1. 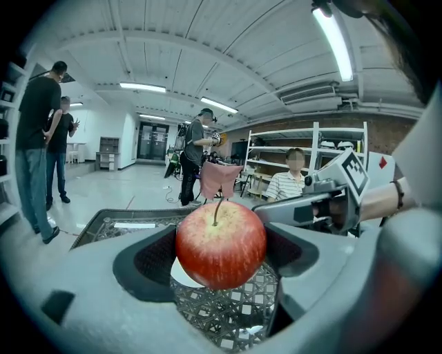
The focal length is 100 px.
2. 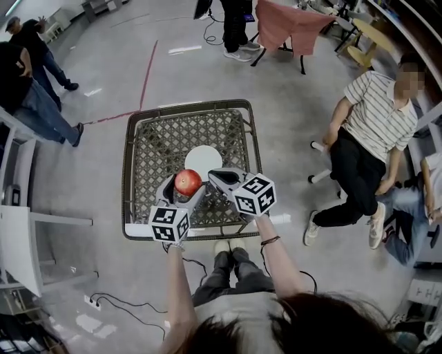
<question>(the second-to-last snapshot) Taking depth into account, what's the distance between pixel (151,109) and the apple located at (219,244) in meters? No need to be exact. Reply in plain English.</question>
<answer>Straight line: 6.0 meters.</answer>
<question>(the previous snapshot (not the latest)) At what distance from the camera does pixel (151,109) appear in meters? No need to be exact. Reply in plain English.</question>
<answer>Maybe 3.9 meters.</answer>
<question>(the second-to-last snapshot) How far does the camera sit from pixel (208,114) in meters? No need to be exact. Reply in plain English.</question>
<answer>It's about 1.5 meters away.</answer>
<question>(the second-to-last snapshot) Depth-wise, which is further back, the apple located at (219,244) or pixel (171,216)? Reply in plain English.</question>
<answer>Pixel (171,216), I'd say.</answer>
